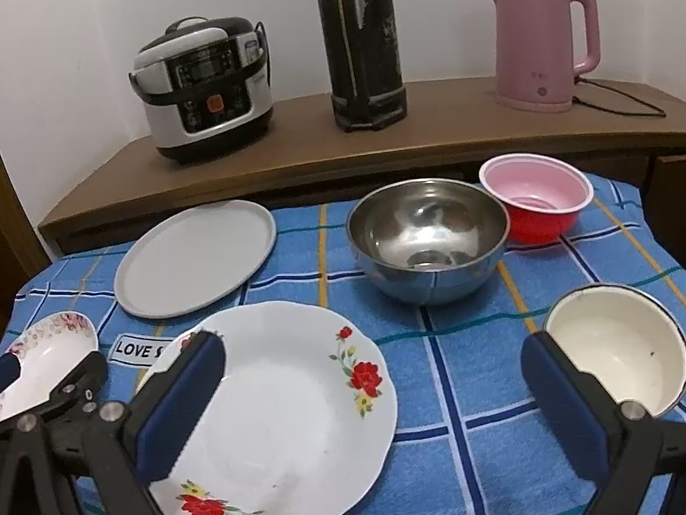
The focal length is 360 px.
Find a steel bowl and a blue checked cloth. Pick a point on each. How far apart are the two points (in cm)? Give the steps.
Steel bowl: pixel (428, 241), depth ≈ 31.6 cm
Blue checked cloth: pixel (477, 496), depth ≈ 14.9 cm
Offset across the image ≈ 13.6 cm
Depth offset = 31.6 - 14.9 = 16.7 cm
Total distance = sqrt(offset across the image^2 + depth offset^2) = sqrt(13.6^2 + 16.7^2) = 21.5 cm
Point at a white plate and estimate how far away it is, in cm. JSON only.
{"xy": [192, 259], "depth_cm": 36.2}
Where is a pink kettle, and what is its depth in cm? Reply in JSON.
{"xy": [535, 72], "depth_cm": 48.2}
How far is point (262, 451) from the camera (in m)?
0.185
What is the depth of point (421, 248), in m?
0.314
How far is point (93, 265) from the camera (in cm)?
37.2
